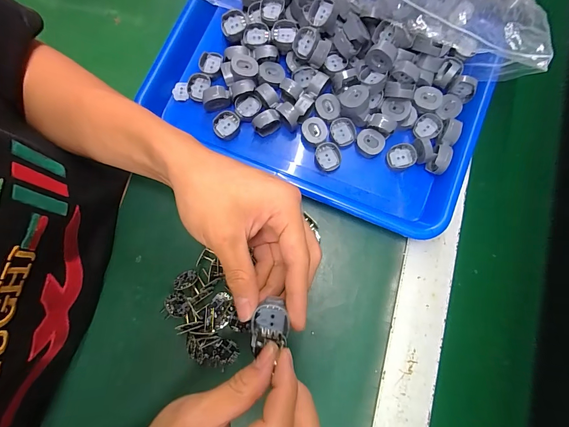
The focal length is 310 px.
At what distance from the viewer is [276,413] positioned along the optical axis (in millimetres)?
160

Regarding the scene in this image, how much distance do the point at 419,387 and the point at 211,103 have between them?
1.128ft

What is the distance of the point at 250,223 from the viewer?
8.01 inches

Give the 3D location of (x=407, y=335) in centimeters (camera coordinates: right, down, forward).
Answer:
(11.8, 11.7, 30.1)

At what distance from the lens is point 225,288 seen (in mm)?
313

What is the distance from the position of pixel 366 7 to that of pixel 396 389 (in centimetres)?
36.3

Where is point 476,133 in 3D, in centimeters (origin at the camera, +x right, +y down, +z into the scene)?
(19.0, -7.9, 31.2)

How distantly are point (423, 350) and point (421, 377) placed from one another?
2.4 cm

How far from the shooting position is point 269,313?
0.693 ft

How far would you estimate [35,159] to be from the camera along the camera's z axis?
226 millimetres

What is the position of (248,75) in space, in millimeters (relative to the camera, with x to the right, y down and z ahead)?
(-37, -141, 320)

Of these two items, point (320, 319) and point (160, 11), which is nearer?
point (320, 319)

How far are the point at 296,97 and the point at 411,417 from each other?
0.32 metres

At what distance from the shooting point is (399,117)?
30.9cm

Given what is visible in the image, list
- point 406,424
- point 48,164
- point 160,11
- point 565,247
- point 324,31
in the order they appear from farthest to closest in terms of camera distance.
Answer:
point 160,11 > point 565,247 > point 324,31 > point 406,424 > point 48,164

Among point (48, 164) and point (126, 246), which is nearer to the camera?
point (48, 164)

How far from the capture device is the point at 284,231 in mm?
201

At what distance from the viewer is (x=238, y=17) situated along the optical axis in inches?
13.15

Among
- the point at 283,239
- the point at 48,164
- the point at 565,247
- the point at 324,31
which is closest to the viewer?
the point at 283,239

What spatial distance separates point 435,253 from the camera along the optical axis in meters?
0.32

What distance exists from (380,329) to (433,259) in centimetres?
8.8

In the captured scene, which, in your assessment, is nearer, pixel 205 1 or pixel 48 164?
pixel 48 164

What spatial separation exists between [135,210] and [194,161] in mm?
157
